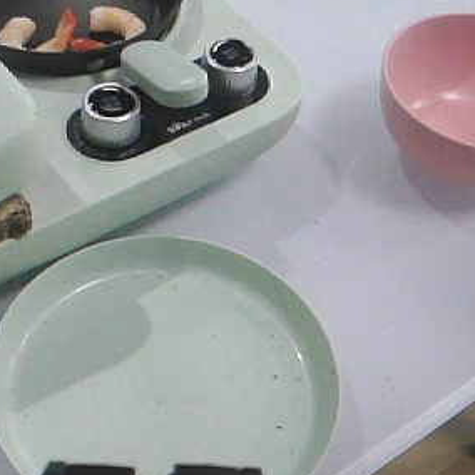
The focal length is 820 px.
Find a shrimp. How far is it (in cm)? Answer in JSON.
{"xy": [107, 19], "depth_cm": 52.4}
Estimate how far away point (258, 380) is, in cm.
44.6
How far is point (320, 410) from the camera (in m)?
0.433
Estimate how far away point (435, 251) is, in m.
0.513
